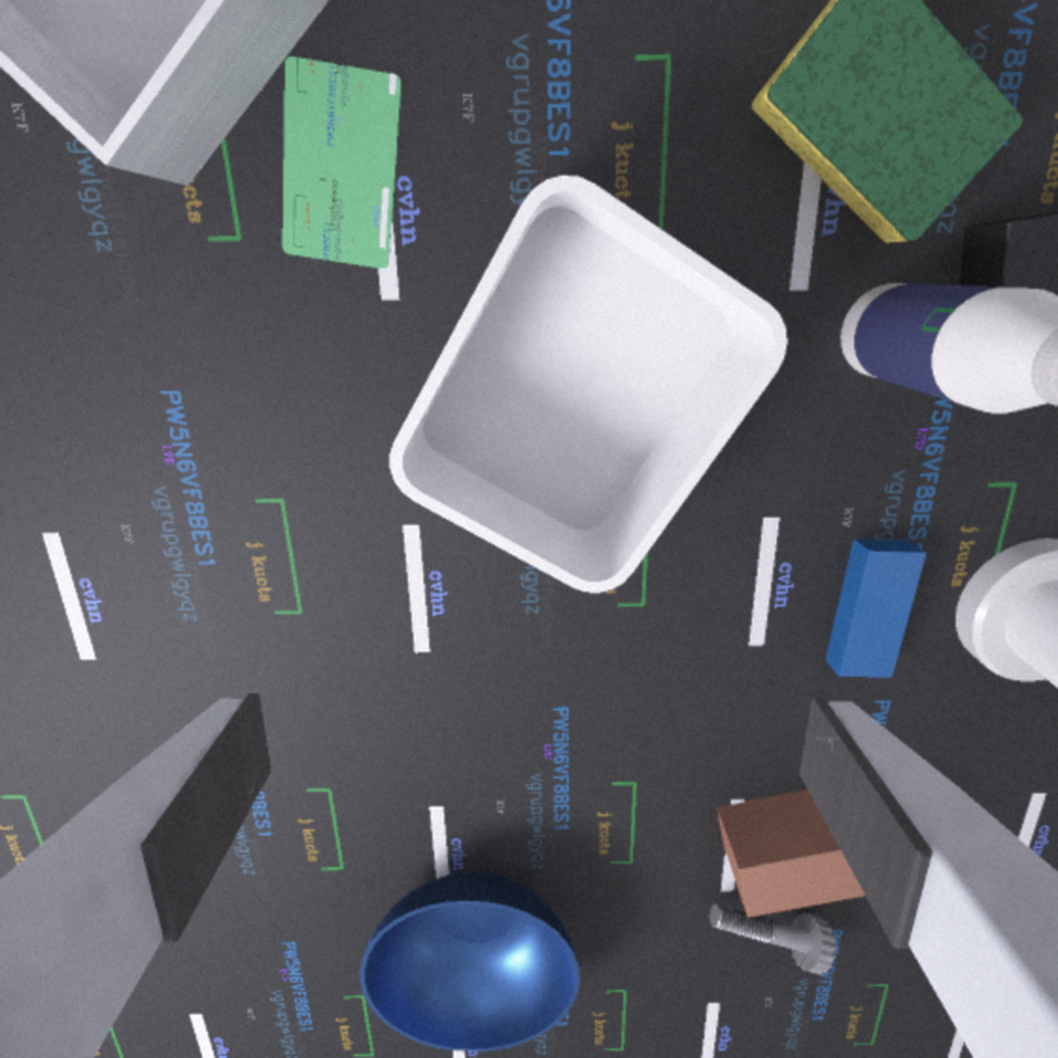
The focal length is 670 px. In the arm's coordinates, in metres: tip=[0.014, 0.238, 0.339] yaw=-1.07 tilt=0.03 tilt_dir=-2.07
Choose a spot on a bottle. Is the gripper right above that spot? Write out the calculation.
Bottle: pixel (958, 342)
Where the gripper would land: (526, 383)
Error right in the image ≈ 0.170 m
Error up in the image ≈ 0.031 m
Image right, in the arm's axes = (cos(yaw), sin(yaw)) = (cos(-1.07), sin(-1.07)) = (0.480, -0.877)
Image up, in the arm's axes = (-sin(yaw), cos(yaw)) = (0.877, 0.480)
Move = error right × image right + error up × image up = 0.170 × (0.480, -0.877) + 0.031 × (0.877, 0.480) = (0.109, -0.134) m
New position = tip + move = (0.014, 0.238) + (0.109, -0.134) = (0.123, 0.104) m
Distance to move = √(0.109² + (-0.134)²) = 0.173 m
Lined up (within 0.02 m)? 0.173 ≥ 0.02, so no
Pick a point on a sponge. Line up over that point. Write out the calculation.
Sponge: pixel (887, 112)
Where the gripper would land: (526, 383)
Error right in the image ≈ 0.161 m
Error up in the image ≈ 0.124 m
Image right, in the arm's axes = (cos(yaw), sin(yaw)) = (cos(-1.07), sin(-1.07)) = (0.480, -0.877)
Image up, in the arm's axes = (-sin(yaw), cos(yaw)) = (0.877, 0.480)
Move = error right × image right + error up × image up = 0.161 × (0.480, -0.877) + 0.124 × (0.877, 0.480) = (0.186, -0.082) m
New position = tip + move = (0.014, 0.238) + (0.186, -0.082) = (0.200, 0.156) m
Distance to move = √(0.186² + (-0.082)²) = 0.203 m
Lined up before the move (within 0.02 m)? 0.203 ≥ 0.02, so no
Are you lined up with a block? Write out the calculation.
Block: pixel (873, 607)
Where the gripper would land: (526, 383)
Error right in the image ≈ 0.207 m
Error up in the image ≈ -0.129 m
Image right, in the arm's axes = (cos(yaw), sin(yaw)) = (cos(-1.07), sin(-1.07)) = (0.480, -0.877)
Image up, in the arm's axes = (-sin(yaw), cos(yaw)) = (0.877, 0.480)
Move = error right × image right + error up × image up = 0.207 × (0.480, -0.877) + (-0.129) × (0.877, 0.480) = (-0.014, -0.243) m
New position = tip + move = (0.014, 0.238) + (-0.014, -0.243) = (0.000, -0.005) m
Distance to move = √((-0.014)² + (-0.243)²) = 0.243 m
Lined up (within 0.02 m)? 0.243 ≥ 0.02, so no
